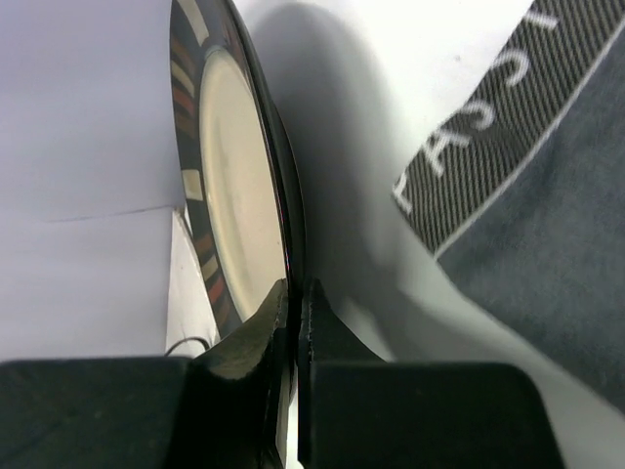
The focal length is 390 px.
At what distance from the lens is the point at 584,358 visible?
77 millimetres

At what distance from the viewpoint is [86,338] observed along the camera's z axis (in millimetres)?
547

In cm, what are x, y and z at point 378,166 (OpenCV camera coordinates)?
(2.2, -2.5, 13.5)

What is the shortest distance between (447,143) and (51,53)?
36.6 cm

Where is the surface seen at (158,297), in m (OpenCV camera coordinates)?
(-0.225, 0.087, 0.557)

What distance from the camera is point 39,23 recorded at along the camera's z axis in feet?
1.01

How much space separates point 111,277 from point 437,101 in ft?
1.63

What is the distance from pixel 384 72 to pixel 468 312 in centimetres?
8.1

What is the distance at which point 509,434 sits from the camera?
0.03m

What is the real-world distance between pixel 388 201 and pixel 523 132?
54mm

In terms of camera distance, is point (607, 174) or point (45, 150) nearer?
point (607, 174)

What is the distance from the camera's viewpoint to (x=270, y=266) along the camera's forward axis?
0.20 meters

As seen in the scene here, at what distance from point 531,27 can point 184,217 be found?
428 millimetres

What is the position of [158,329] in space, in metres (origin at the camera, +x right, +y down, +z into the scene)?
(-0.242, 0.144, 0.598)

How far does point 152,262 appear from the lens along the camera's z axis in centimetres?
51.2

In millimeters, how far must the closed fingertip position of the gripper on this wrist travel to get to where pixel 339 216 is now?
33

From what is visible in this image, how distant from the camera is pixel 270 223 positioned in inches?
7.50

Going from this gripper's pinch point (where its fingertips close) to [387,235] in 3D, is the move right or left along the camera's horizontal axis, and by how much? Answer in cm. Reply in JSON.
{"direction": "right", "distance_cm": 3.0}

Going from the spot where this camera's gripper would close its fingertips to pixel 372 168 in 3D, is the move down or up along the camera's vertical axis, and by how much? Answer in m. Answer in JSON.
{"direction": "up", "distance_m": 0.044}

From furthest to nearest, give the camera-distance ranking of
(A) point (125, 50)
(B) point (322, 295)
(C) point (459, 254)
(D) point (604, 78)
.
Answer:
(A) point (125, 50) → (B) point (322, 295) → (C) point (459, 254) → (D) point (604, 78)

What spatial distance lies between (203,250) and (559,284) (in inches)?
9.06

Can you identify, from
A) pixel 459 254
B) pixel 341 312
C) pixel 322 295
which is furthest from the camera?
pixel 341 312

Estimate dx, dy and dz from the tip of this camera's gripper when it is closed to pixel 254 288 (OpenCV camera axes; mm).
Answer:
(-29, 10, 70)

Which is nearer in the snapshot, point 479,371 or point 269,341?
point 479,371

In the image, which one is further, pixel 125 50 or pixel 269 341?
pixel 125 50

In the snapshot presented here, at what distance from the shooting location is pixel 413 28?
115 millimetres

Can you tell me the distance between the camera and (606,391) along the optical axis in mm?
75
